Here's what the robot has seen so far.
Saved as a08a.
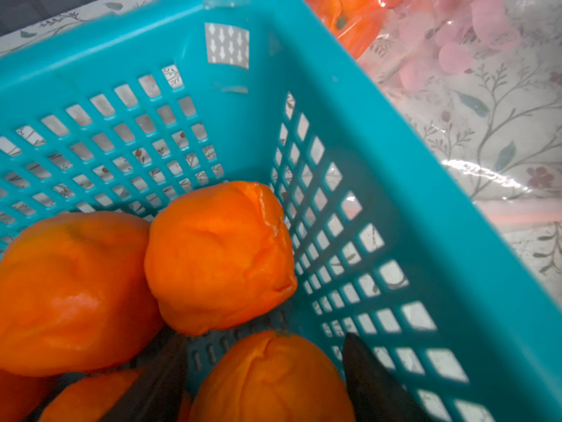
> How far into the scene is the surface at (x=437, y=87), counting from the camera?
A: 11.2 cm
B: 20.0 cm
B
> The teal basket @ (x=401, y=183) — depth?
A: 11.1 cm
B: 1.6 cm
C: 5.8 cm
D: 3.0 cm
C
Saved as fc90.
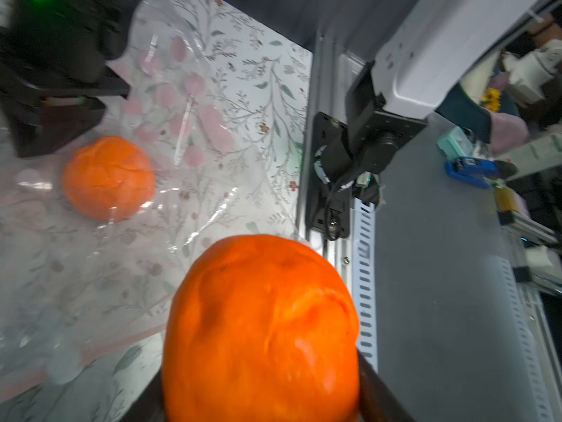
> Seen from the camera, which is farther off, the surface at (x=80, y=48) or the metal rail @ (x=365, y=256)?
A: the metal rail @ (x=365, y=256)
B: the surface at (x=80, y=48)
A
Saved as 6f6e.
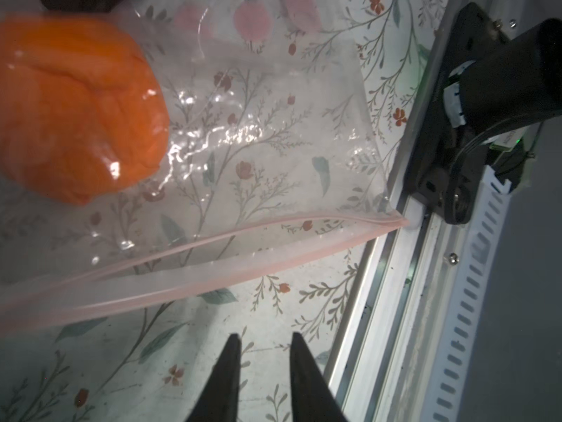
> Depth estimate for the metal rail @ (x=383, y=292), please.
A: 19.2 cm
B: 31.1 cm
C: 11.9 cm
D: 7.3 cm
A
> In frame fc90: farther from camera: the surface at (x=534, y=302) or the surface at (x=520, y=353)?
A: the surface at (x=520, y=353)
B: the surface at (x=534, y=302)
B
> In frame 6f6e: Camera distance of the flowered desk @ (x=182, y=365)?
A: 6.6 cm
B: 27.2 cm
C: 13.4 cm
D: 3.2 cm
C
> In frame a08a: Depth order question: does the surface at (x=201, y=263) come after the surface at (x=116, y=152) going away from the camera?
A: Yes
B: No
B
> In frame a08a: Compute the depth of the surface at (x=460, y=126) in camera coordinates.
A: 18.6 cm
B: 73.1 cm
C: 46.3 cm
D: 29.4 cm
A
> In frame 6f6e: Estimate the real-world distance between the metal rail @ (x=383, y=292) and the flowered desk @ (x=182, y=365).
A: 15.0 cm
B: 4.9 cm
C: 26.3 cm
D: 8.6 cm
A
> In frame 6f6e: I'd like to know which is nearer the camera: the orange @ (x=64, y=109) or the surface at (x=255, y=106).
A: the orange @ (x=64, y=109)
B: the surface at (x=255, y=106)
A
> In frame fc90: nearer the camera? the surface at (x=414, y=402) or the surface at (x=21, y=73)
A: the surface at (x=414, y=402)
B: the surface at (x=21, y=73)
B
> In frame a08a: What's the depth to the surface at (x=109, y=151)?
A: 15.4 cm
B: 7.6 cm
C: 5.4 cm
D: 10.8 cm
D
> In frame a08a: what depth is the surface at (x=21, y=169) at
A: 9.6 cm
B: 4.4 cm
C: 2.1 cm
A
